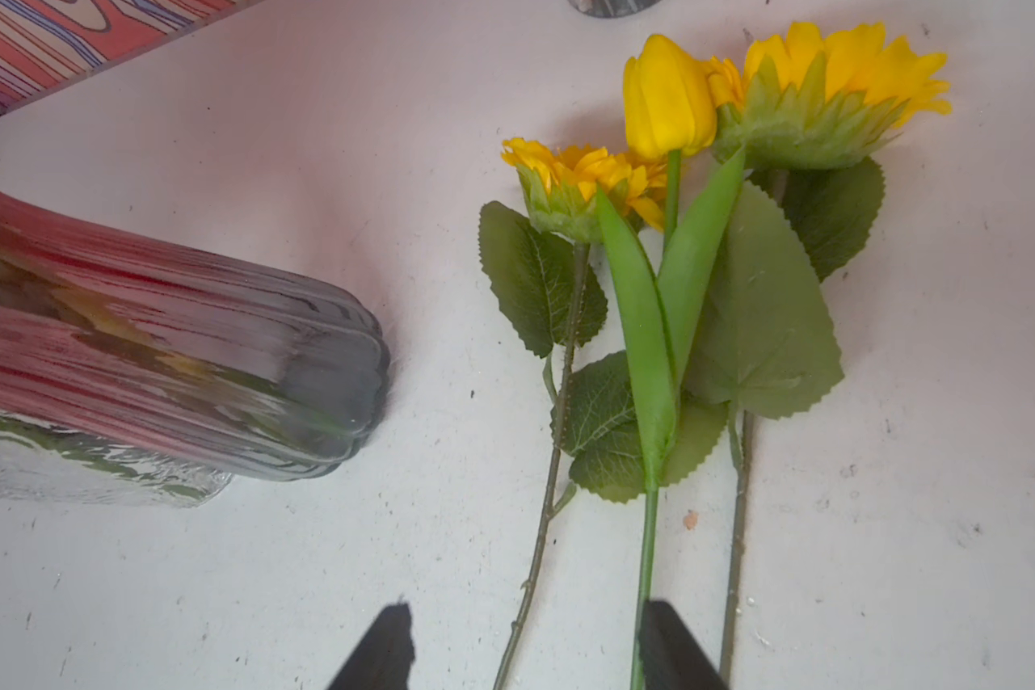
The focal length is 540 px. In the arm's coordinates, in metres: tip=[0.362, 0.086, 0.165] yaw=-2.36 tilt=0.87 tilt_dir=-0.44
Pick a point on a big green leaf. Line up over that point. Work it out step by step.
Big green leaf: pixel (767, 352)
Where the gripper would land: (669, 572)
Gap right in the image ≈ 0.048 m
Gap up in the image ≈ 0.077 m
Image right, in the arm's axes = (cos(yaw), sin(yaw)) = (cos(-2.36), sin(-2.36)) = (-0.710, -0.704)
Image up, in the arm's axes = (-sin(yaw), cos(yaw)) = (0.704, -0.710)
Move = gap right × image right + gap up × image up = 0.048 × (-0.710, -0.704) + 0.077 × (0.704, -0.710) = (0.020, -0.088) m
Target = tip + move = (0.362, 0.086) + (0.020, -0.088) = (0.382, -0.002) m
Length of the move = √(0.020² + (-0.088)²) = 0.090 m
Lined up before the move (within 0.02 m)? 0.090 ≥ 0.02, so no
